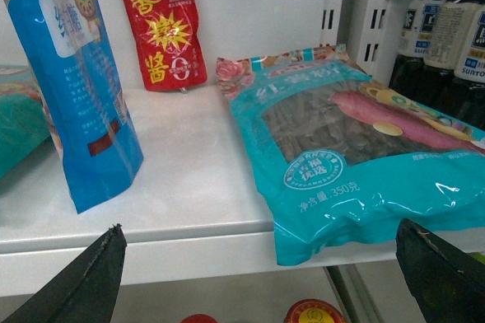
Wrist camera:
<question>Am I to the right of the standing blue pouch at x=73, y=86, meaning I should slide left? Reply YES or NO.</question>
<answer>YES</answer>
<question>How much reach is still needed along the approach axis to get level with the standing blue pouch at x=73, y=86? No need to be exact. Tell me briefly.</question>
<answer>13 cm in the pointing direction.</answer>
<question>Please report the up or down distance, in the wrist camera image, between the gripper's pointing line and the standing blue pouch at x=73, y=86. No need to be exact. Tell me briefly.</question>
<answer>Approximately 1 cm up.</answer>
